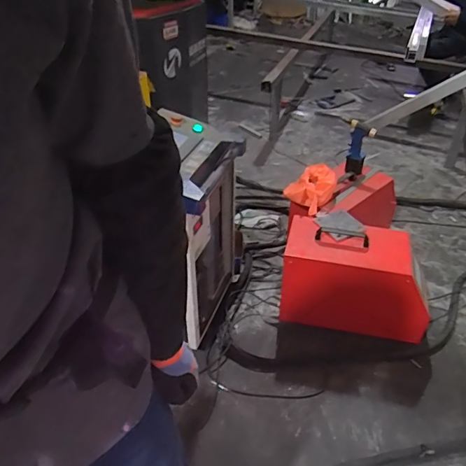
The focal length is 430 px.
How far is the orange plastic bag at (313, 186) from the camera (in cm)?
175.7
